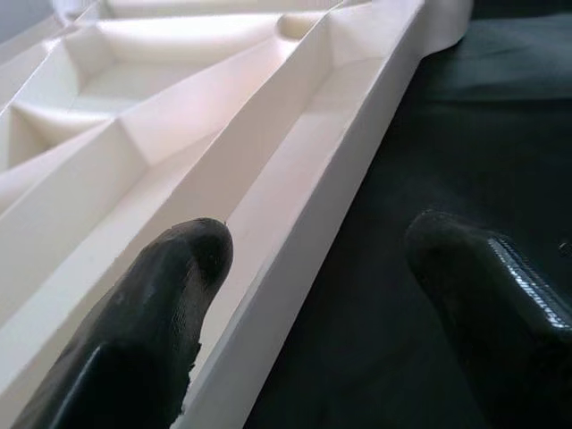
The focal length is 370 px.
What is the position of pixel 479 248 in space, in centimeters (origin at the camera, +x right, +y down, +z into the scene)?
(3.8, 0.7, 7.1)

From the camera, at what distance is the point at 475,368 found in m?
0.07

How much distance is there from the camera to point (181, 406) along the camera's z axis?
0.271 ft

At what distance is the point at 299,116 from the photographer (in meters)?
0.21

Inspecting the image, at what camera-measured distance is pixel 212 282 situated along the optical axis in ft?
0.29

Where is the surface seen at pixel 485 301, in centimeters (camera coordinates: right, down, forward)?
(3.5, 1.6, 6.4)

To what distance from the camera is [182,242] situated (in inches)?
3.00

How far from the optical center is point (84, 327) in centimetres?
5.8

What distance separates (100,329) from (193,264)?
0.076 feet

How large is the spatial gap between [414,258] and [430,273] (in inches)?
0.42

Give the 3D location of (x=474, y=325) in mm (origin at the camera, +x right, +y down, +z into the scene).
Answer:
(34, 21, 67)

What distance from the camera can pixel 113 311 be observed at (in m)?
0.06

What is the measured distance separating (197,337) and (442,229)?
63 millimetres

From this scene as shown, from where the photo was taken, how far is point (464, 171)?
173 millimetres

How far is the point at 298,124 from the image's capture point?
0.675ft

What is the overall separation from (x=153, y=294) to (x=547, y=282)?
0.07 metres
